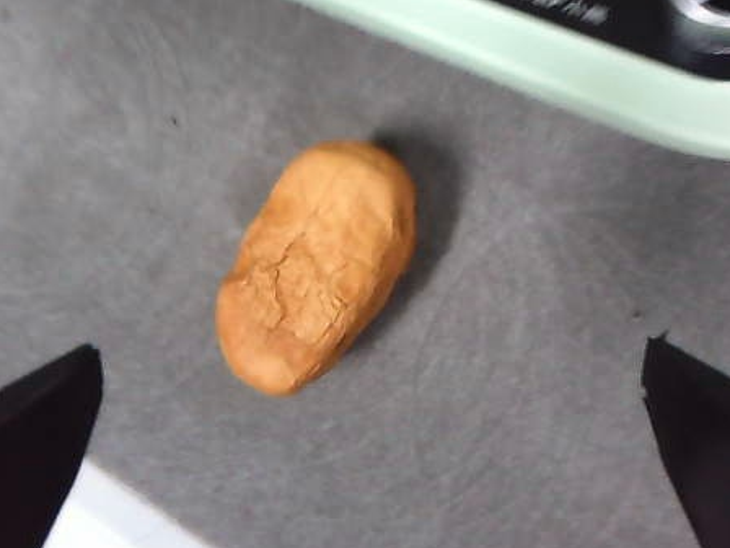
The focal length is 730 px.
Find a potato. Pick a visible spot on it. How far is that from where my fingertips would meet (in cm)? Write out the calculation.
Where the fingertips would meet: pixel (377, 366), depth ≈ 12.3 cm
Potato: pixel (328, 245), depth ≈ 24.1 cm
Forward = object depth - fingertip depth = 24.1 - 12.3 = 11.8 cm
Right of the fingertips ≈ -1.5 cm
Down from the fingertips ≈ -1.1 cm
Straight-line distance = sqrt(forward^2 + right^2 + down^2) = sqrt(11.8^2 + (-1.5)^2 + (-1.1)^2) = 11.9 cm
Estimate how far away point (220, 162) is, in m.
0.31
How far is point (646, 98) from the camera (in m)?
0.21
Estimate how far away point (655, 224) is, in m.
0.25
